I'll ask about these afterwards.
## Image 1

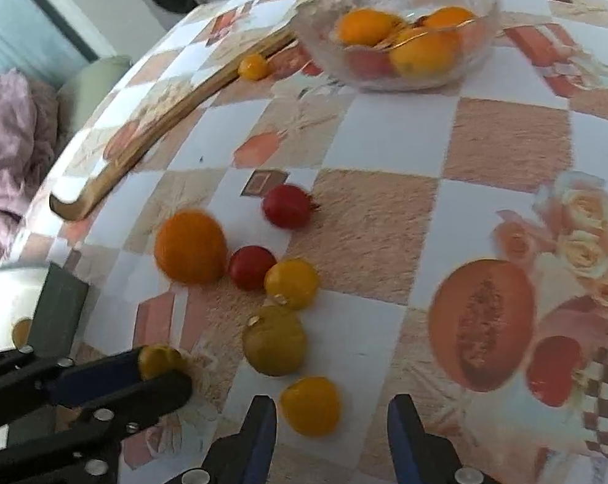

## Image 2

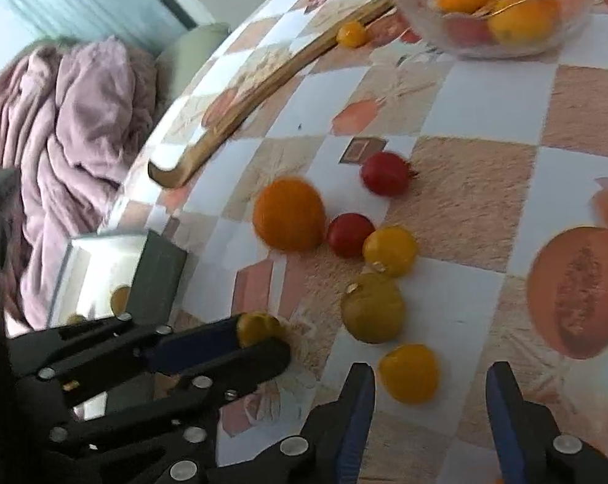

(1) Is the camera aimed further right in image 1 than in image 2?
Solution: yes
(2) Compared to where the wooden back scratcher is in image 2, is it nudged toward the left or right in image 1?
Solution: left
